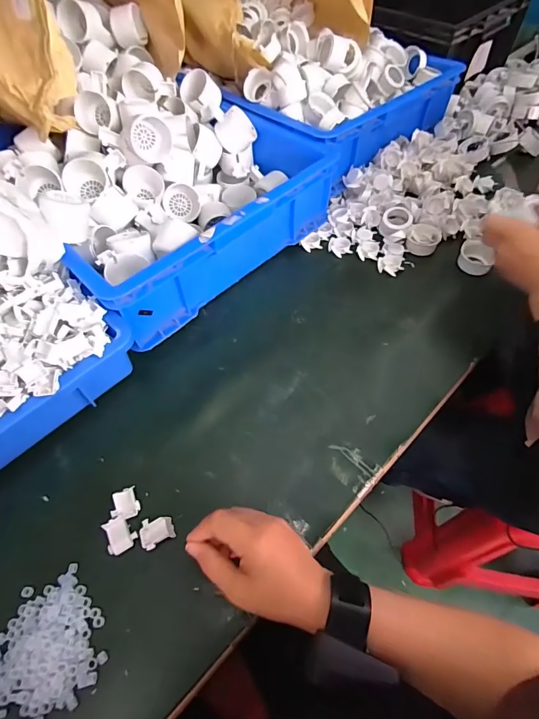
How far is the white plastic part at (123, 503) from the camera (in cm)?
42.4
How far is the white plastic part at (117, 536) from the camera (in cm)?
40.5
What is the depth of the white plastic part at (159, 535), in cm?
40.9
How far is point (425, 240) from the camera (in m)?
0.633
